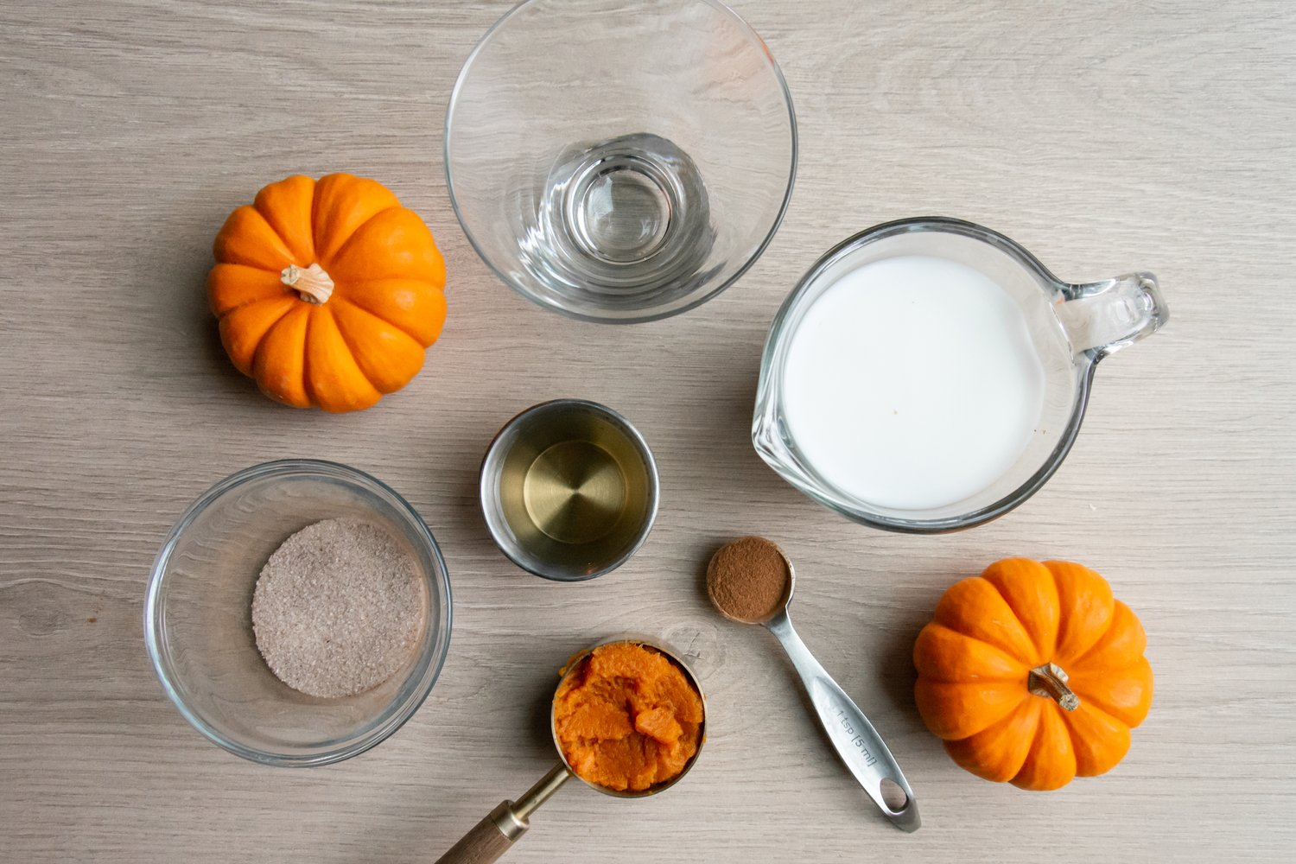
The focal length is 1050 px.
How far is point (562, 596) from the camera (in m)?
0.38
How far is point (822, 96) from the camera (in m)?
0.38
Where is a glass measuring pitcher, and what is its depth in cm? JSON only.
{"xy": [1044, 358], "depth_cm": 33.0}
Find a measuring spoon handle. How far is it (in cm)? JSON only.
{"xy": [849, 727], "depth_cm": 37.4}
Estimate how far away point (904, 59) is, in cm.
38.4
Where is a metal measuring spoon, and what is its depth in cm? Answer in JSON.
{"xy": [808, 667], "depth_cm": 37.4}
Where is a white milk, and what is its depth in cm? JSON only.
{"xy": [912, 383], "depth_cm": 32.7}
